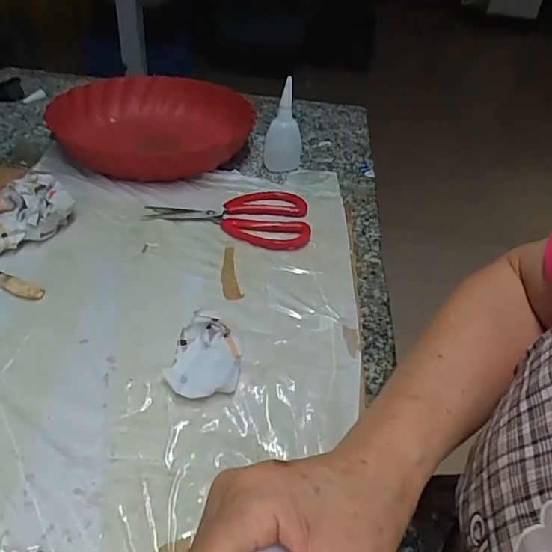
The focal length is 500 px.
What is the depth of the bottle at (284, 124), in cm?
59.0
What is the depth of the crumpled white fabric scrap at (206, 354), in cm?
36.6
